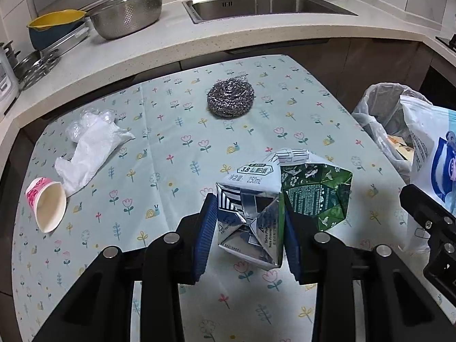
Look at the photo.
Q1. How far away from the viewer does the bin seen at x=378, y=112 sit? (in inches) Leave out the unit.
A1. 17.6

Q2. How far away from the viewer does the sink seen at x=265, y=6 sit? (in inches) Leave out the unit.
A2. 31.7

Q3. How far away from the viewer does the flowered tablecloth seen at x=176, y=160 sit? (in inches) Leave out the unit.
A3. 11.0

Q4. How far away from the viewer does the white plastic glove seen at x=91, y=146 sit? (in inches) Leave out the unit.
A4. 11.0

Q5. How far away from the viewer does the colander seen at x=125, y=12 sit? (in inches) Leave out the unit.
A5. 16.8

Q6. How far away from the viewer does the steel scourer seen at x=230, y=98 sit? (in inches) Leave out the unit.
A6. 12.3

